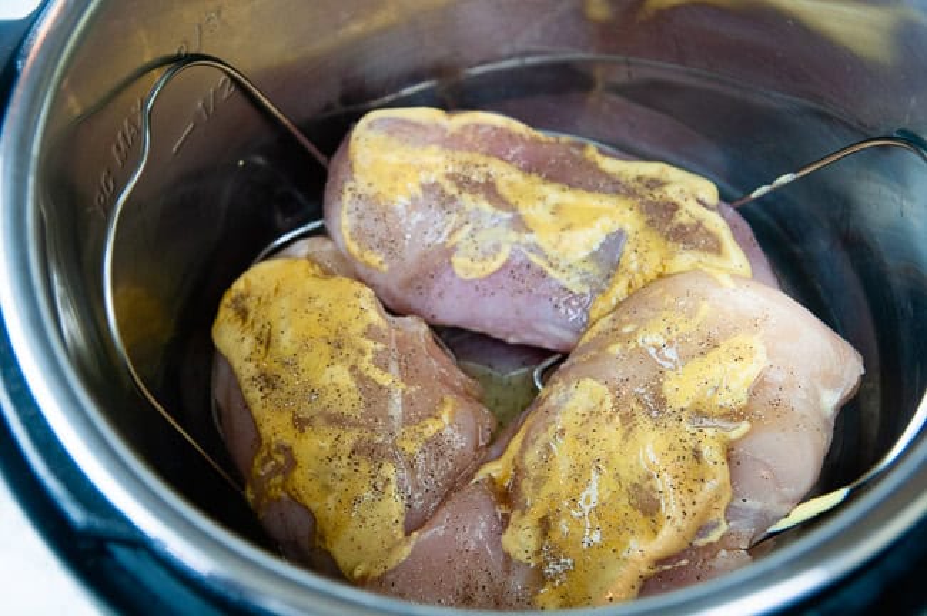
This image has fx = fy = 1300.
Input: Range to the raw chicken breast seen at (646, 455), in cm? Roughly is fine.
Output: 43 centimetres
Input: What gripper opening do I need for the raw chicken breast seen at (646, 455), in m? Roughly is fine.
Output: 0.09 metres
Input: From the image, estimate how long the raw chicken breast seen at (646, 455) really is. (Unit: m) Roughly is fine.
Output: 0.17 metres
